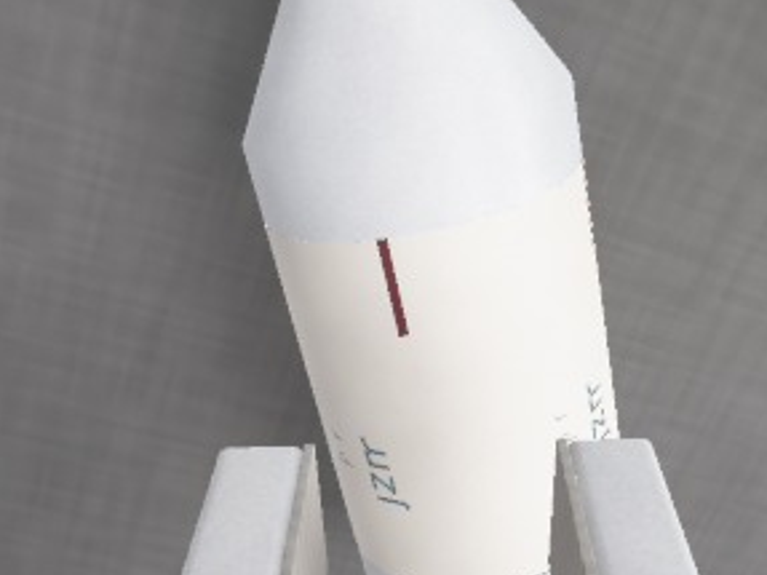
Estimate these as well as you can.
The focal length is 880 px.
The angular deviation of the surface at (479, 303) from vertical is 83°.
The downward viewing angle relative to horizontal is 69°.
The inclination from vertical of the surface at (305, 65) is 39°.
